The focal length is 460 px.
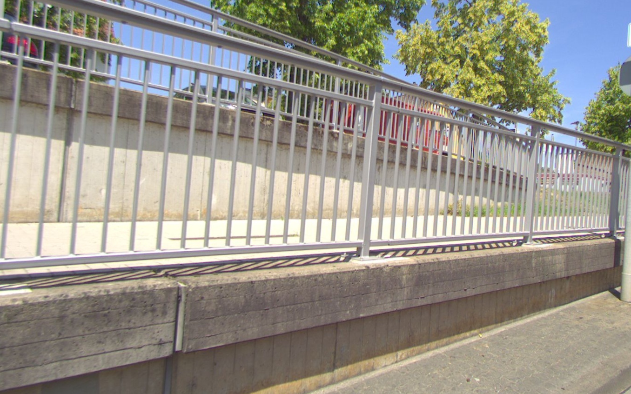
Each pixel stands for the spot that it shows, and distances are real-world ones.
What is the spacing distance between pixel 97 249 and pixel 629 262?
585 cm

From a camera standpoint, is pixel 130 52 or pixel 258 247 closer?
pixel 130 52

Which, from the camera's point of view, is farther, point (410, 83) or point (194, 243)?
point (194, 243)

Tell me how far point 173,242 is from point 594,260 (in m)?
4.81

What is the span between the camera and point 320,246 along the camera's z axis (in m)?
4.11

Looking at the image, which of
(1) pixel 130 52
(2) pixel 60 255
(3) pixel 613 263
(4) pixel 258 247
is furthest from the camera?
(3) pixel 613 263

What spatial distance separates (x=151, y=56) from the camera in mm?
2378

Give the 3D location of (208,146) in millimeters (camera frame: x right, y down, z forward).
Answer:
(-1437, -660, 6325)

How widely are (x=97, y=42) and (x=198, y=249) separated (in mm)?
1767

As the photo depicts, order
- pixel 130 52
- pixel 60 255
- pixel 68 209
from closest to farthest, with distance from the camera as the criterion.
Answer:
pixel 130 52 < pixel 60 255 < pixel 68 209

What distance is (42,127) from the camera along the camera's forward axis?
5.22 m

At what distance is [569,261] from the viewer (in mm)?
5004

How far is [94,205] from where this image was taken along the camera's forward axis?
5.54 meters

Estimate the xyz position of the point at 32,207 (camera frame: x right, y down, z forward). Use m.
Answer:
(-3.06, 0.11, 5.20)

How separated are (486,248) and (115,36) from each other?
11.2 ft

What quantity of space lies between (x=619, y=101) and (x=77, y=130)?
29.1 meters

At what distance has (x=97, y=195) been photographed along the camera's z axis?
558 cm

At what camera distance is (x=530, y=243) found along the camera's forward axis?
470cm

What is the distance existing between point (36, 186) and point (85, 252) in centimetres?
254

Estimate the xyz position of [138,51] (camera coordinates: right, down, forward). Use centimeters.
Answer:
(-87, -69, 234)

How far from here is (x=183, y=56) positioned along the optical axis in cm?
249

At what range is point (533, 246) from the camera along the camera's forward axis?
464 centimetres

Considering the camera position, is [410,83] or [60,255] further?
[410,83]
